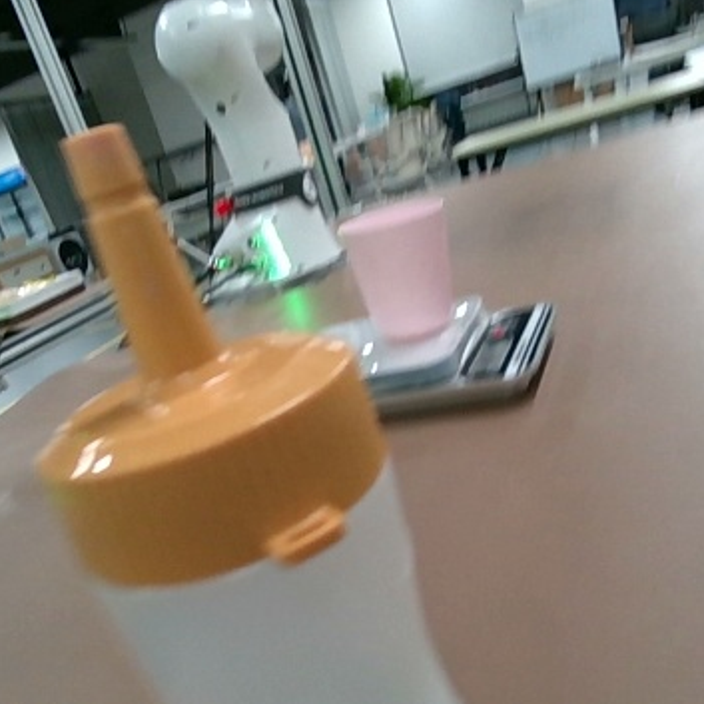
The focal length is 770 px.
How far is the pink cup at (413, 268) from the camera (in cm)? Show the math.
Real span ≈ 6.7 cm
Endpoints: (357, 283), (449, 260)
Span in pixels = √((449 − 357)² + (283 − 260)²) = 95 px
Depth = focal length × real span ÷ span in pixels = 770 × 6.7 ÷ 95 = 54.3 cm
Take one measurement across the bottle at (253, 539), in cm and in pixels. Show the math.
Real span ≈ 4.8 cm
Endpoints: (101, 600), (394, 483)
Span in pixels = √((394 − 101)² + (600 − 483)²) = 315 px
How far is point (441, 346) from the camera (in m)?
0.524
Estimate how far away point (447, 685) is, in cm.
27.7
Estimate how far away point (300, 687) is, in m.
0.114
